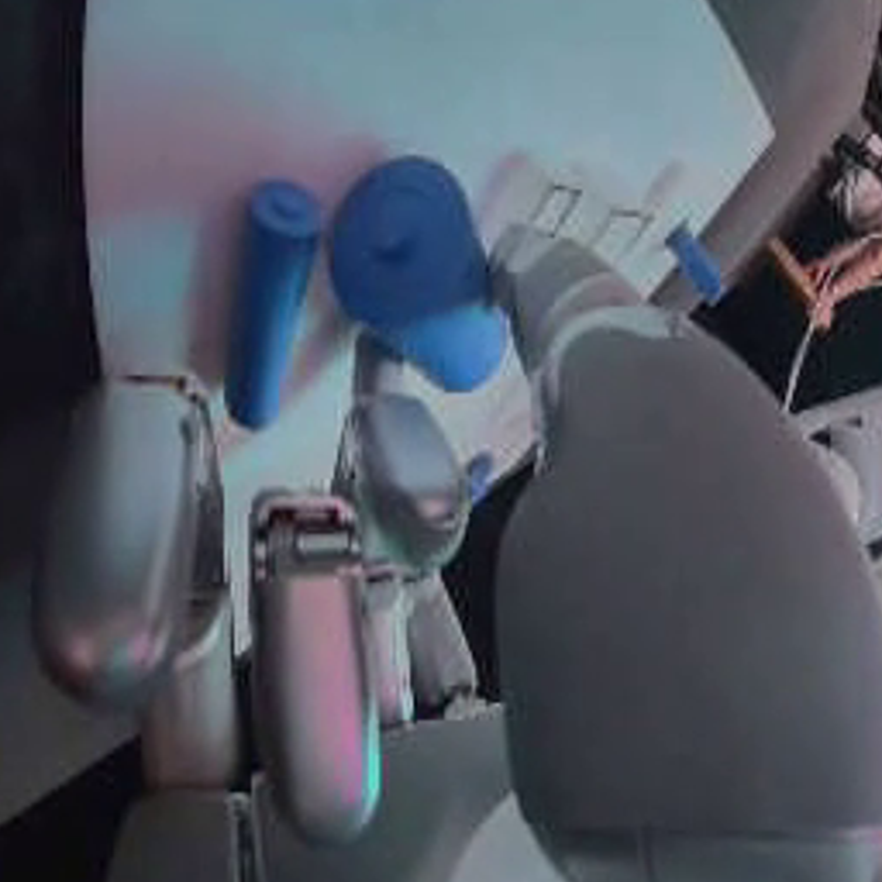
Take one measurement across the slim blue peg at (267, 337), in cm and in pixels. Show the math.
Physical size ≈ 4.8 cm
Endpoints: (256, 430), (287, 184)
Size in the image = √((287 - 256)² + (430 - 184)²) = 248 px
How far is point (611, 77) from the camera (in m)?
0.123
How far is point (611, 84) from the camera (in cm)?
12.5
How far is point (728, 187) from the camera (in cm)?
28.4
